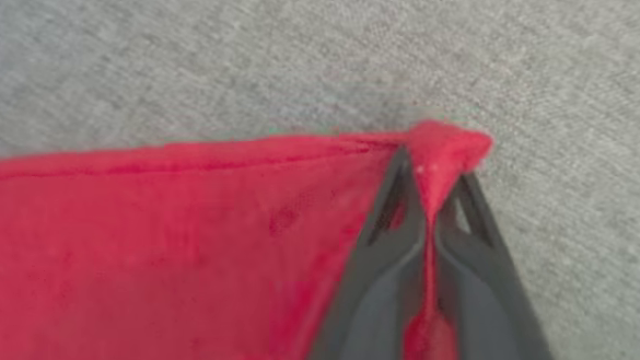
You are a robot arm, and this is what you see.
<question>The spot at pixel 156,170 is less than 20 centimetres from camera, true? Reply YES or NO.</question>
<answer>YES</answer>
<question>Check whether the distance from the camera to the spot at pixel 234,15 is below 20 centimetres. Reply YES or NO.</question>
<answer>YES</answer>
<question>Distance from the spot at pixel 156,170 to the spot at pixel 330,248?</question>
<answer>3.5 centimetres</answer>
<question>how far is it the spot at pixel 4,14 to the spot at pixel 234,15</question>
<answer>4.5 centimetres</answer>
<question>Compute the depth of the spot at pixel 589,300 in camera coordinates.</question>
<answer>10.3 centimetres</answer>
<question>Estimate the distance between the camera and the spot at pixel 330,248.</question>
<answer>10.1 centimetres</answer>
